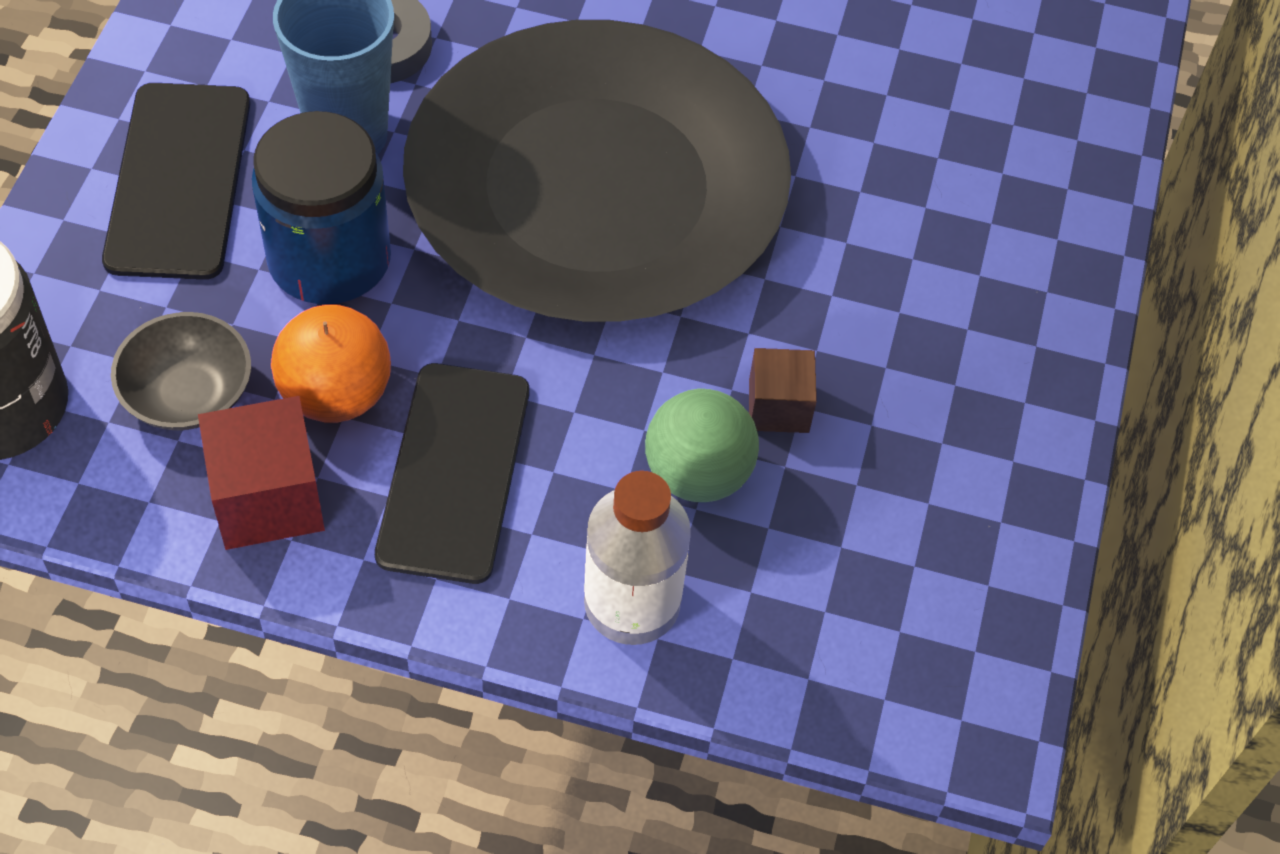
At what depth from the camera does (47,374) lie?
113.1 cm

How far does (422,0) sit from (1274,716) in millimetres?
786

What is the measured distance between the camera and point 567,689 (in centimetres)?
109.7

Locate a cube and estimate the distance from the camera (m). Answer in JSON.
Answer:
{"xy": [260, 472], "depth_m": 1.095}

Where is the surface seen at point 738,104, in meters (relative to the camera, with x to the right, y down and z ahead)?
(0.066, -0.215, 1.306)

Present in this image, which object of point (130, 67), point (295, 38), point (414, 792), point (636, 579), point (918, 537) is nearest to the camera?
point (636, 579)

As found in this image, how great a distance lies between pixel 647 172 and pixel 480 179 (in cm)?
11.0

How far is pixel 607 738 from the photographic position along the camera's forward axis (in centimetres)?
192.1

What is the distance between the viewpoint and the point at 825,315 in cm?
124.1

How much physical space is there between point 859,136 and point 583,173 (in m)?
0.191

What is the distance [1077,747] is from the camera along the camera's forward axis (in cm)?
138.4

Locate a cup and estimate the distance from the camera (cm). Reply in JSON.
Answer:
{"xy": [339, 76], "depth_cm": 120.0}

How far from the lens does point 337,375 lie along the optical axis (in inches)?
44.62

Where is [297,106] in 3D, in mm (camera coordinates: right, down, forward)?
(-230, -215, 1312)

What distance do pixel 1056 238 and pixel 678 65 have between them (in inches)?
10.96

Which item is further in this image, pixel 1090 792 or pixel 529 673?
pixel 1090 792

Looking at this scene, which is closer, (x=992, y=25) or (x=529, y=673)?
(x=529, y=673)

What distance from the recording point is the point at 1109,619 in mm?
1388

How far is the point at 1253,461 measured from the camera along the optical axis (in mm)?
1045
